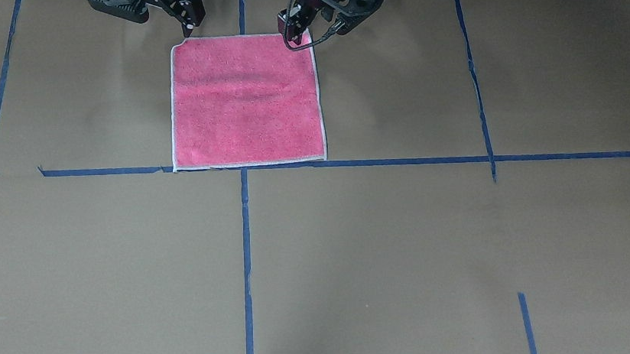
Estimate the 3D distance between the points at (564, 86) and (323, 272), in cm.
53.3
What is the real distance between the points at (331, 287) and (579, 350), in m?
0.361
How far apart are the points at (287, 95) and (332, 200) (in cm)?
18.8
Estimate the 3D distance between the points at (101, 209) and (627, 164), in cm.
84.3
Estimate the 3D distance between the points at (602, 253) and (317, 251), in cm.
43.8
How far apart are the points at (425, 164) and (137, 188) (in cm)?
45.6
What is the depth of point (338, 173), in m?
0.838
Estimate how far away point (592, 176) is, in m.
0.850
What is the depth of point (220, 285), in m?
0.759
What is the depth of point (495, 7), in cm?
97.5
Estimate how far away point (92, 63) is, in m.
0.895
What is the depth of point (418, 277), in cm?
77.8
